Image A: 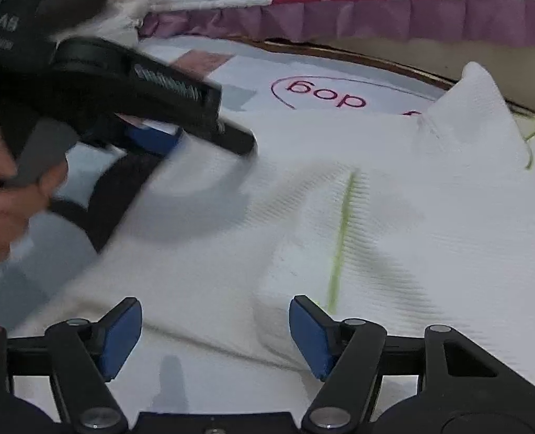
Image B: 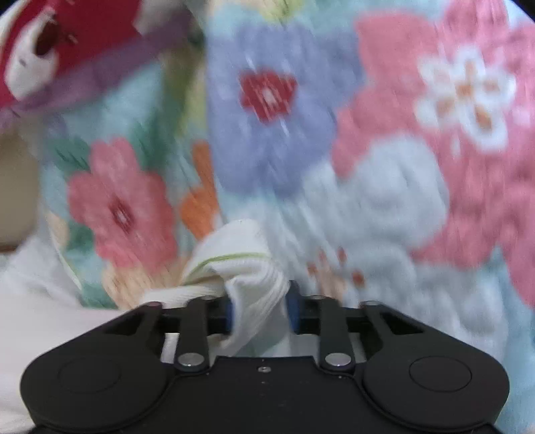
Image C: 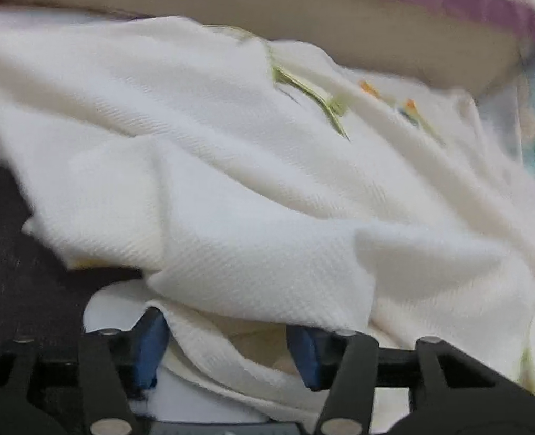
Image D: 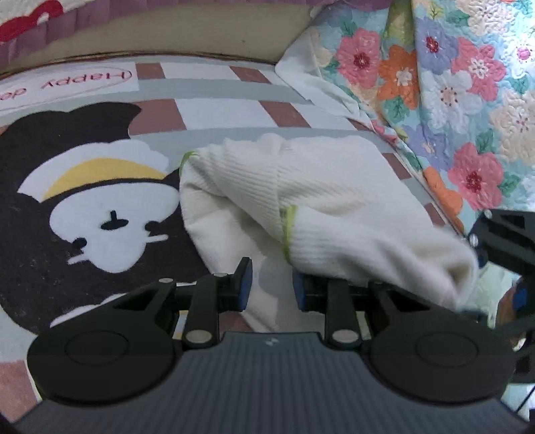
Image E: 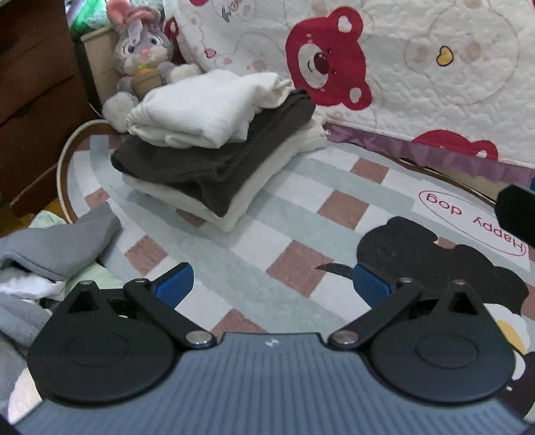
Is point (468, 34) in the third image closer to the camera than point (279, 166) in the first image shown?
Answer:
no
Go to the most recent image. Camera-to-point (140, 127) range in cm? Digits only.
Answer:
31.5
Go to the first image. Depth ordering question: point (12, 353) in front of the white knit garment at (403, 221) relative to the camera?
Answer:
yes
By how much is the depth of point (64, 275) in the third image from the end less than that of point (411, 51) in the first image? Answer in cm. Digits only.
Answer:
19.9
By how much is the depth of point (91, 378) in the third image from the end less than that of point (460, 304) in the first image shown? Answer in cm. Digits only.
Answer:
11.4
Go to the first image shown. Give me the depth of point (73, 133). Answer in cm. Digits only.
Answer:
18.9
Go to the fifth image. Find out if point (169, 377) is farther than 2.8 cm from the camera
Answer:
yes
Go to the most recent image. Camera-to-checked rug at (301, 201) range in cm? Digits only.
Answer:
41.5
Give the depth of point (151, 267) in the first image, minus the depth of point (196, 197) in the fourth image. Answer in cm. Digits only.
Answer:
5.8
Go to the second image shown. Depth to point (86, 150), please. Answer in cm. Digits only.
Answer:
22.3
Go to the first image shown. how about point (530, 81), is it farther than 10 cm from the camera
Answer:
yes
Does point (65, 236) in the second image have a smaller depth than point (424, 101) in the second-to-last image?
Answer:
yes
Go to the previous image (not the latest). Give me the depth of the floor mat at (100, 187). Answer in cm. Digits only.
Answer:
18.5
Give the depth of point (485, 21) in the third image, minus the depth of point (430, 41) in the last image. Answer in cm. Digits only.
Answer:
11.4
